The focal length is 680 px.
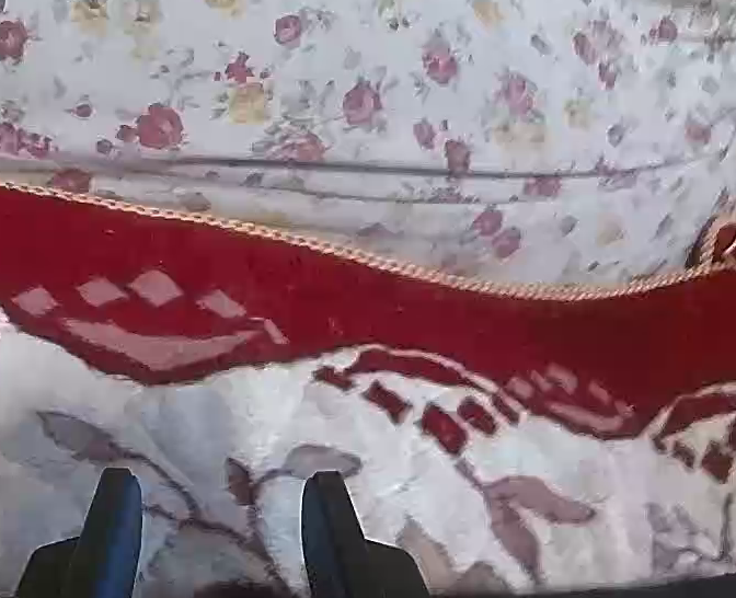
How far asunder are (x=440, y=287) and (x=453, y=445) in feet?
0.52

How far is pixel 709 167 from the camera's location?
0.53 meters

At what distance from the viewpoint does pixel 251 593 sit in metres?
0.20

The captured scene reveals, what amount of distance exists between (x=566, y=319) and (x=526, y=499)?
0.21 meters

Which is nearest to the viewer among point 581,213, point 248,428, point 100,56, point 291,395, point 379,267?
point 248,428

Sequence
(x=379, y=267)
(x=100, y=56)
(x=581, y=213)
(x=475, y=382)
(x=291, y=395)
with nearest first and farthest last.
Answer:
(x=291, y=395)
(x=100, y=56)
(x=475, y=382)
(x=379, y=267)
(x=581, y=213)

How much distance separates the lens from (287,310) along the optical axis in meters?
0.33

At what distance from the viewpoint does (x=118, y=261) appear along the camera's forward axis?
29.9cm

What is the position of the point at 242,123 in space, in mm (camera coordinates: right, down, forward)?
(-65, -95, 348)

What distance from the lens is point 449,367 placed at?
1.179 feet

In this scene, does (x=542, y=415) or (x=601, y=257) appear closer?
(x=542, y=415)

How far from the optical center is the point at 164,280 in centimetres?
29.9

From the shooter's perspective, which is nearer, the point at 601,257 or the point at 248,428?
the point at 248,428

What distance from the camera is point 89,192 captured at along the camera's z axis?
1.095 ft

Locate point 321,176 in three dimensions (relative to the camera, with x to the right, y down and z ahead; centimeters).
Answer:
(-2.5, -7.0, 38.2)

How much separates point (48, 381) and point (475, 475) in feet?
0.62

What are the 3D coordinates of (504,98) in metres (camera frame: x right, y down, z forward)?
(0.093, -0.130, 0.423)

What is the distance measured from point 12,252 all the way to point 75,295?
0.127ft

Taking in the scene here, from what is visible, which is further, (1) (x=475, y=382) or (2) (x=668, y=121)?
(2) (x=668, y=121)

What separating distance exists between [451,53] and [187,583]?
336 mm

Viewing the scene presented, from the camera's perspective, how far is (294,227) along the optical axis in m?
0.40

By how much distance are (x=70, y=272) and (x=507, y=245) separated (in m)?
0.29

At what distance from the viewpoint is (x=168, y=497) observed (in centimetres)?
21.1
